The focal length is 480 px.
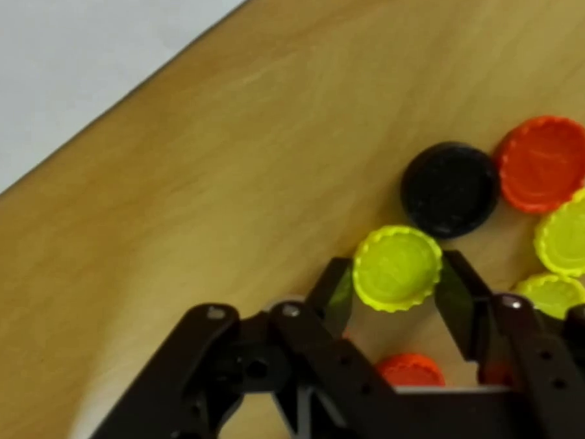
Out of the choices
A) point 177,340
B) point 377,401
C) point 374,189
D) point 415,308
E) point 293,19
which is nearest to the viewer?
point 377,401

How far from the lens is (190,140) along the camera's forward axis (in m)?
0.14

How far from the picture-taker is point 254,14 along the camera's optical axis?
132 millimetres

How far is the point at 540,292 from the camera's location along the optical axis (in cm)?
17.7

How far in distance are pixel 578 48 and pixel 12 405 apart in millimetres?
229

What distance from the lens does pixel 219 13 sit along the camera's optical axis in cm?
13.1

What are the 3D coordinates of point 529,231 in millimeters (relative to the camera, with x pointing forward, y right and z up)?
(171, 87, -4)

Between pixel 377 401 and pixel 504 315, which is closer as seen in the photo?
pixel 377 401

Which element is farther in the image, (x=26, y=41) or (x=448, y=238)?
(x=448, y=238)

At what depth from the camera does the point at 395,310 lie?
170 millimetres

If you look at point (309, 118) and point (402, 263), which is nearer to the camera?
point (309, 118)

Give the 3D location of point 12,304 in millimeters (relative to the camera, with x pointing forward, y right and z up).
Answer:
(160, -92, -28)

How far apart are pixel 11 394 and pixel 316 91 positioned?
152 millimetres

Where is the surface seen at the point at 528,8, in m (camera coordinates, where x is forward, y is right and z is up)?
(0.140, 0.070, 0.063)

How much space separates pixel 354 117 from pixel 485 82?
4.2 centimetres

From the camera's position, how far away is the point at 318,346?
10.1 cm

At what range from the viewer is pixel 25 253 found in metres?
0.15

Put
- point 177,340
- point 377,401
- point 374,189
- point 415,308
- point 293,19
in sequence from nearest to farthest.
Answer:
1. point 377,401
2. point 177,340
3. point 293,19
4. point 374,189
5. point 415,308

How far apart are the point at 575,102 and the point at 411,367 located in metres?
0.11

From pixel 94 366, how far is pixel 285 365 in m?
0.09

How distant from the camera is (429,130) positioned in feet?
0.50

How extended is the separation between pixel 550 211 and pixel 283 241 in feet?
0.31

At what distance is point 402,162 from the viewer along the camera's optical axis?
0.509 feet
